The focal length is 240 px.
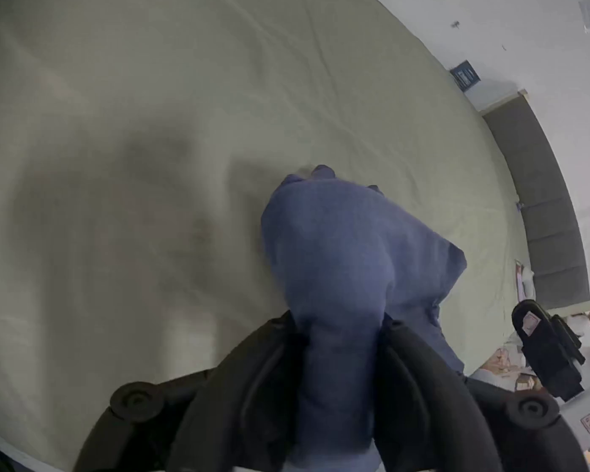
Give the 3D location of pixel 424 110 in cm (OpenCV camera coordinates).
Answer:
(25.2, -25.0, 38.3)

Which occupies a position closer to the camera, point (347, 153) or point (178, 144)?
point (178, 144)

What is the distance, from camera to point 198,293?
0.134m

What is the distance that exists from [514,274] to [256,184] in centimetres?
87.6

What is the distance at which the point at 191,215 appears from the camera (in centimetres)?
14.0

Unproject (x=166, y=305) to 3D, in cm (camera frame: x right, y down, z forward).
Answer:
(-7.4, 4.0, 12.3)

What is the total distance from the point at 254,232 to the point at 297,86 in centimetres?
15.4

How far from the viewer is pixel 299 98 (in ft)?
0.672

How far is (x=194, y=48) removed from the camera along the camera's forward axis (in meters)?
0.153

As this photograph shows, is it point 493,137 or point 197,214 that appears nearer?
point 197,214

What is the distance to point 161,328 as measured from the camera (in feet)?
0.388

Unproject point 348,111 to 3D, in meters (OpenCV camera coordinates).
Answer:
(0.056, -0.140, 0.240)

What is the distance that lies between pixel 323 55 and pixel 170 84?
20.2 centimetres

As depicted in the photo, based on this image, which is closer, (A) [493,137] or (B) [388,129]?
(B) [388,129]

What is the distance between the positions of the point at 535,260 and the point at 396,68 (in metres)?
1.003

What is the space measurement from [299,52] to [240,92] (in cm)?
11.4

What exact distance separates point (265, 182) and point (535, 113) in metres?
1.899

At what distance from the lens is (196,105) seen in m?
0.150

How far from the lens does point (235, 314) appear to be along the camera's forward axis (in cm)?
14.3

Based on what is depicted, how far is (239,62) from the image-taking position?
17.5cm

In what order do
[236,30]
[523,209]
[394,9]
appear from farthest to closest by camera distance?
[523,209] → [394,9] → [236,30]

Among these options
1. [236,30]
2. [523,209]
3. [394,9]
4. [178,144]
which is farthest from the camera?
[523,209]

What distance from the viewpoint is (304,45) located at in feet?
0.748
